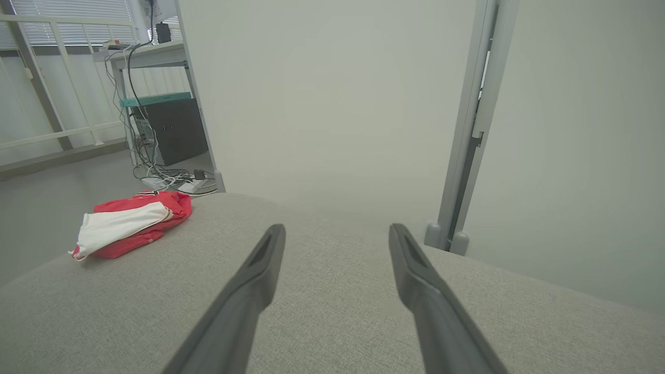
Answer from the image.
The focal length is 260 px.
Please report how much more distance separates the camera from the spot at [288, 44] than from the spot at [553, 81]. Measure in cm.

approximately 27.4 cm

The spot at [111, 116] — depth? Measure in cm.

approximately 254.0 cm

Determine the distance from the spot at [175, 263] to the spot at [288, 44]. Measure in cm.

approximately 66.4 cm

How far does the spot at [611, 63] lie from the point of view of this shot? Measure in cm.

approximately 40.7 cm

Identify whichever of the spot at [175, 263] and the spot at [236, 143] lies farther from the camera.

the spot at [236, 143]

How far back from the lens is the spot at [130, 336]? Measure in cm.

approximately 28.2 cm

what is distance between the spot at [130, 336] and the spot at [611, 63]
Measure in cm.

approximately 81.6 cm

